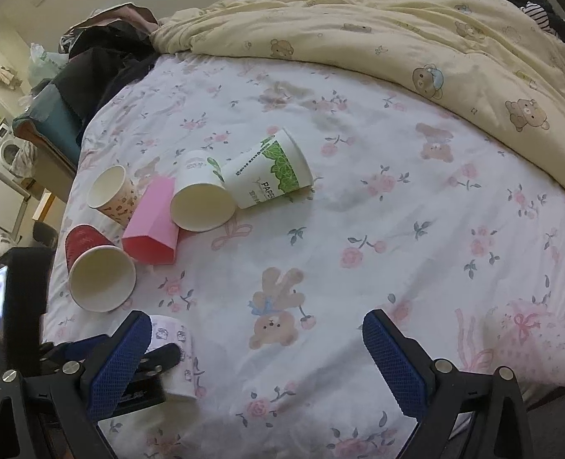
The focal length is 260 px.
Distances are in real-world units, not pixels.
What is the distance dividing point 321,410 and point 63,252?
0.425 metres

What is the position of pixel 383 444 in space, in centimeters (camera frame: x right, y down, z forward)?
(8.1, 15.8, 13.2)

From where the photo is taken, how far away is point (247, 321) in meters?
0.223

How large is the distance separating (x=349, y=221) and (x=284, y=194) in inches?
3.11

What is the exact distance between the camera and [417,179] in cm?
24.9

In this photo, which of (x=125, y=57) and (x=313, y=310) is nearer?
(x=313, y=310)

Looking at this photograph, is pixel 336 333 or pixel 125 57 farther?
pixel 125 57

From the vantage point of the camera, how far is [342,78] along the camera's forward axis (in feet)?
1.171

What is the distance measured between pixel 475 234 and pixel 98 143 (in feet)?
2.252

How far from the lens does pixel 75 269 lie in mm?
202

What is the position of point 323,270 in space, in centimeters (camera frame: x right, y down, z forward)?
(3.8, 3.8, 23.4)

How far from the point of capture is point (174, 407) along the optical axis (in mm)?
185

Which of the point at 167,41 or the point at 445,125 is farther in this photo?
the point at 167,41

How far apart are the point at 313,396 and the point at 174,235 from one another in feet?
0.687

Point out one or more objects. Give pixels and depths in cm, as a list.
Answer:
- cream quilt (414, 45): 27.8 cm

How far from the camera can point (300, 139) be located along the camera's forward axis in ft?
1.077

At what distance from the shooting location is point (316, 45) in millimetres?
359

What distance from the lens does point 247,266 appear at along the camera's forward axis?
0.254m
